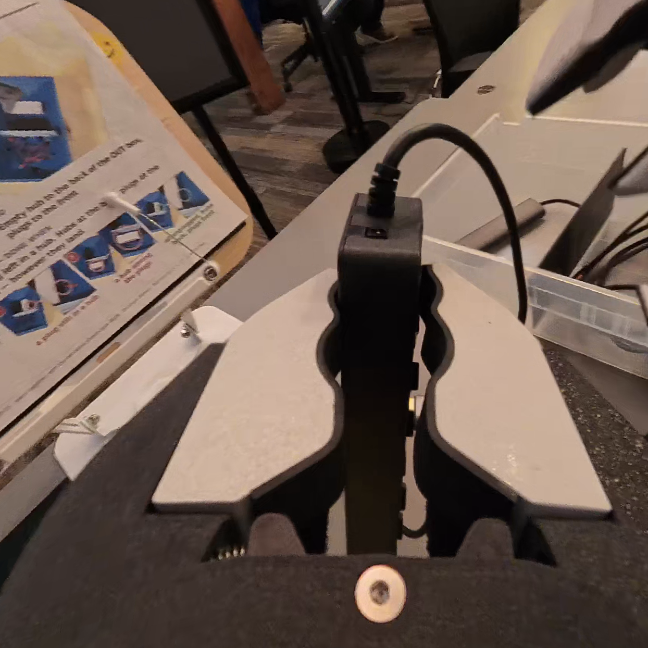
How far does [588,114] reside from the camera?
0.562m

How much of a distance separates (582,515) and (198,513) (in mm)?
57

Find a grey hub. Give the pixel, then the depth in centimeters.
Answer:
(529, 213), 44.2 centimeters

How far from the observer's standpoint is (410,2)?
11.628 feet

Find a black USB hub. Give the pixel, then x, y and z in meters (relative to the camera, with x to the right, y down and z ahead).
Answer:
[384,238], at (0.017, -0.023, 0.107)

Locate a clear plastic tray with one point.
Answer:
(606, 329)

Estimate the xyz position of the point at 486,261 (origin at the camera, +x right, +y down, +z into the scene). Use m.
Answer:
(0.135, -0.051, 0.320)

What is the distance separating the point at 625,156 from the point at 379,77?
2778 millimetres

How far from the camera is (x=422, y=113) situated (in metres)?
0.719

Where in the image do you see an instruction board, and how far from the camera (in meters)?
(48,232), 0.333 meters

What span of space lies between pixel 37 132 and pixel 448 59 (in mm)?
1143

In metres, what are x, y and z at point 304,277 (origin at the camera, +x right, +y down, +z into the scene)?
(-0.018, -0.062, 0.550)

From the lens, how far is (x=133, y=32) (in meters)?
0.756

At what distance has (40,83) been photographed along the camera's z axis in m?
0.320

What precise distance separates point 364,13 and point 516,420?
3.369 metres

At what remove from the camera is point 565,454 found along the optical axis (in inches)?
2.61

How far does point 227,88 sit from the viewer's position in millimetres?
850

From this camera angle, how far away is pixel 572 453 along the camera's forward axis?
6.6cm
